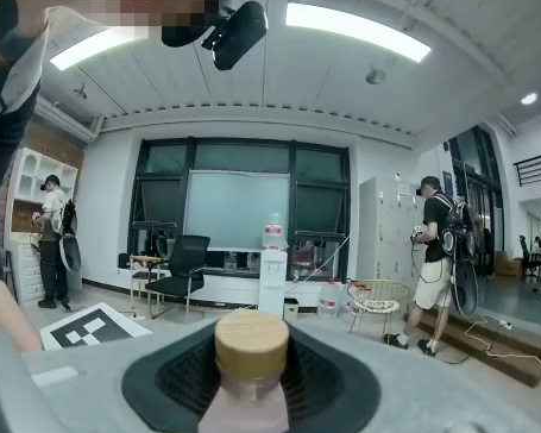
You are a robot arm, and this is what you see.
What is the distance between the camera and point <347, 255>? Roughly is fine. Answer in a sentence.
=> The camera is separated from point <347, 255> by 260 centimetres.
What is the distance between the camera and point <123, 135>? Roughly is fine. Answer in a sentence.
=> The camera is separated from point <123, 135> by 237 centimetres.
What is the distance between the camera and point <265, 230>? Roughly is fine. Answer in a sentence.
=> The camera is separated from point <265, 230> by 218 centimetres.
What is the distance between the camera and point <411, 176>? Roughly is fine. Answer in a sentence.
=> The camera is separated from point <411, 176> by 266 centimetres.
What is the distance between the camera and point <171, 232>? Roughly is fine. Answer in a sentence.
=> The camera is separated from point <171, 232> by 257 centimetres.
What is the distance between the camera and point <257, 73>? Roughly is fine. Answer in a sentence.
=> The camera is separated from point <257, 73> by 184 centimetres.
